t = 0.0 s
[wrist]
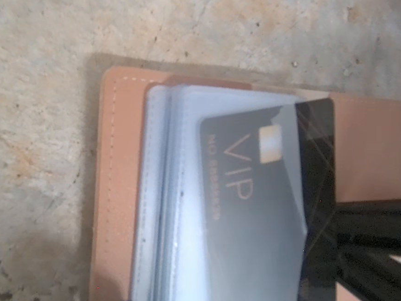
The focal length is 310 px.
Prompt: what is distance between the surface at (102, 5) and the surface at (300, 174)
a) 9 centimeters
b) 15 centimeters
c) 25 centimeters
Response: a)

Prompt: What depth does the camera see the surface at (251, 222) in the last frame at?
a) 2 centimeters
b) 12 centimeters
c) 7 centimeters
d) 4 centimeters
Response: b)

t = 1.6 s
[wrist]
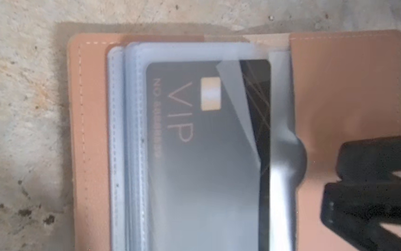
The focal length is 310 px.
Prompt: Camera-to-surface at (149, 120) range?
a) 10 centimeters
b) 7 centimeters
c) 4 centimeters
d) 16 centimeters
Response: a)

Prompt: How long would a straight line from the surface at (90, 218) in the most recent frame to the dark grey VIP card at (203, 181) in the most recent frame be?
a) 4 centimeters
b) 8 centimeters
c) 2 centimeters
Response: a)

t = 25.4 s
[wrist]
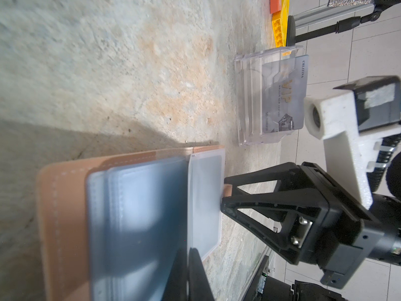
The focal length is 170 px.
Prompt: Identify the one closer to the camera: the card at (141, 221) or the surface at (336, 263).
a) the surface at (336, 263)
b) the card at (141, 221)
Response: b)

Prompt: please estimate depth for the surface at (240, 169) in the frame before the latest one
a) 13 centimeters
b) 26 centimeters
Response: a)

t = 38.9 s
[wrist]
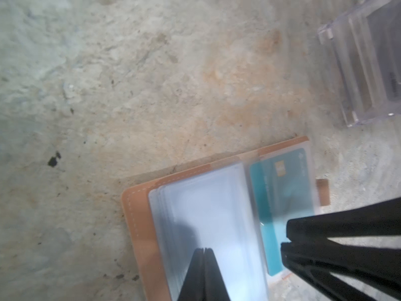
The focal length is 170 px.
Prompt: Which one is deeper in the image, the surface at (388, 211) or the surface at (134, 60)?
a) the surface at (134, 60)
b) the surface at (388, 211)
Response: a)

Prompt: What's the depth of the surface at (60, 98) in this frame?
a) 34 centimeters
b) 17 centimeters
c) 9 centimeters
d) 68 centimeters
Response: c)

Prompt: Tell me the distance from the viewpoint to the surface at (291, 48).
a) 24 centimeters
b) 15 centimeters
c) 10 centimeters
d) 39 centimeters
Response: b)

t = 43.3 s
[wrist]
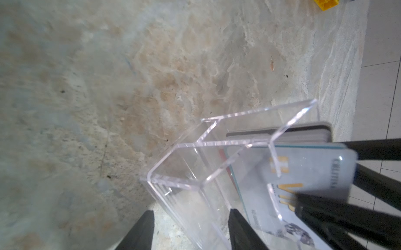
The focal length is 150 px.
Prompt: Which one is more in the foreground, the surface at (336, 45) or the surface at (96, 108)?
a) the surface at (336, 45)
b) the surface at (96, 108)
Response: b)

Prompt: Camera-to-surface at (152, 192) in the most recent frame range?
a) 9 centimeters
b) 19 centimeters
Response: a)

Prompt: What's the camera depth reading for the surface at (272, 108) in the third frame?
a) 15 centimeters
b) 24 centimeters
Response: b)

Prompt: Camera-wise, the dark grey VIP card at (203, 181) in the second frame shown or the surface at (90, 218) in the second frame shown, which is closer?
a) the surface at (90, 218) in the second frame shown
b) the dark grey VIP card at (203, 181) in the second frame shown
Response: a)

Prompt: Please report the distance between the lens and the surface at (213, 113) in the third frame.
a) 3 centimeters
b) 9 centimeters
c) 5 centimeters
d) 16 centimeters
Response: d)

